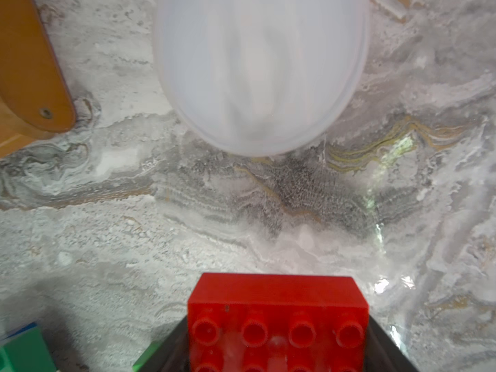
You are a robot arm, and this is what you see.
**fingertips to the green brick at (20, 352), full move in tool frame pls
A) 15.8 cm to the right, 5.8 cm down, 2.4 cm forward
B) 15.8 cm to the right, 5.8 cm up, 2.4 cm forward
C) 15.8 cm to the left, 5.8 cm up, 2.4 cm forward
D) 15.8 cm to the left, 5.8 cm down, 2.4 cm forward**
D

